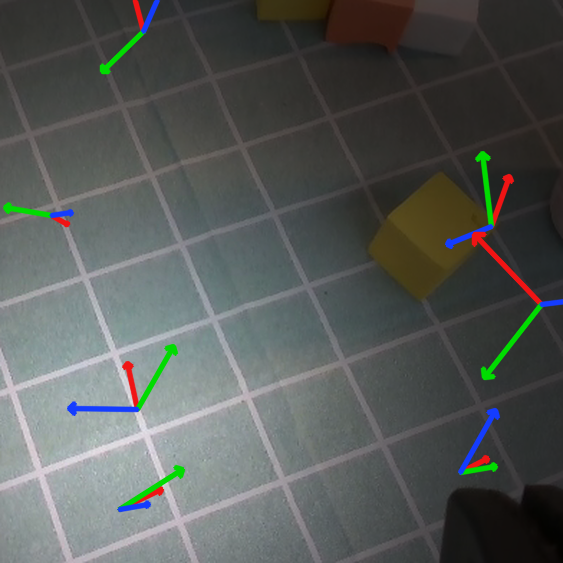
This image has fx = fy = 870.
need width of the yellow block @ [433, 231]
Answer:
4.8 cm
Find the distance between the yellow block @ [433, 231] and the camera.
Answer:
37.6 cm
